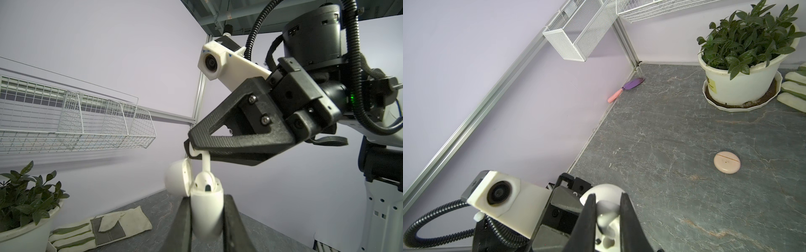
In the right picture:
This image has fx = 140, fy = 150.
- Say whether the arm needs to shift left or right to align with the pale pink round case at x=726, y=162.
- Right.
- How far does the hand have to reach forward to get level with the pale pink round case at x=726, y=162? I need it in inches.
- 7.6 inches.
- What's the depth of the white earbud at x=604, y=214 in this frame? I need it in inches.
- 3.1 inches.
